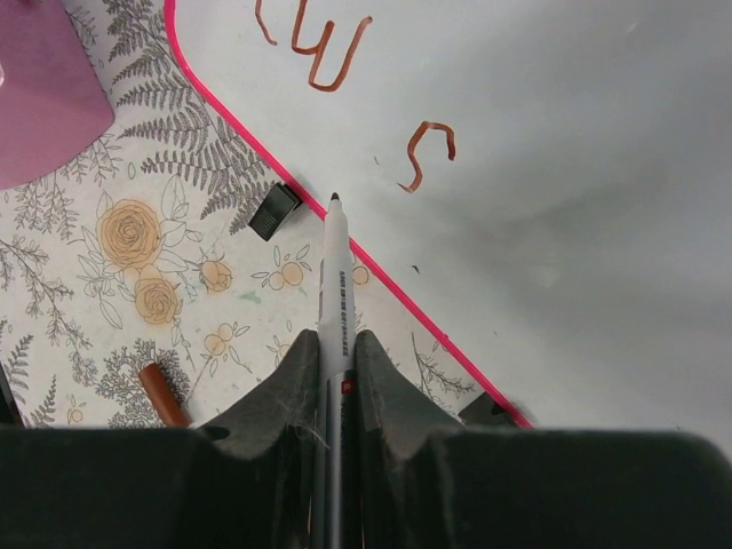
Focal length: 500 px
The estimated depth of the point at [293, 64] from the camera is 19.0cm.
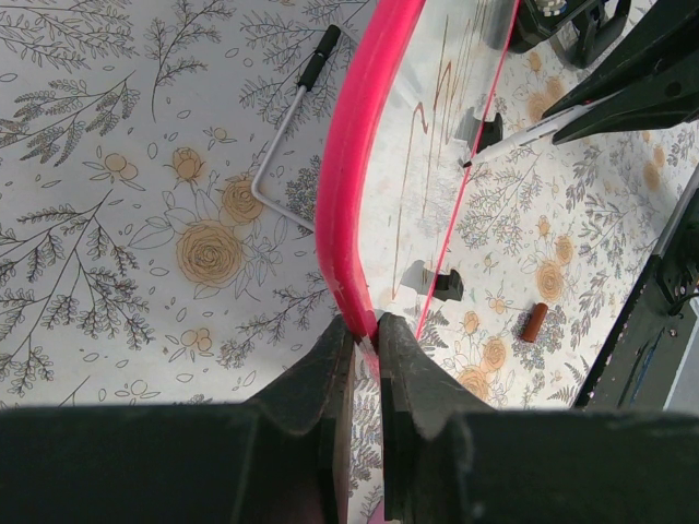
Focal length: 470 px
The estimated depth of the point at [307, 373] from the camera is 9.2cm.
